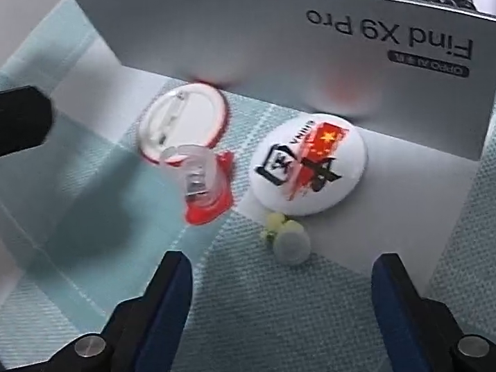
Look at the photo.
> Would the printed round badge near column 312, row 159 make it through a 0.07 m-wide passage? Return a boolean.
true
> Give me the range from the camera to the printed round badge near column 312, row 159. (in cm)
about 14.5 cm
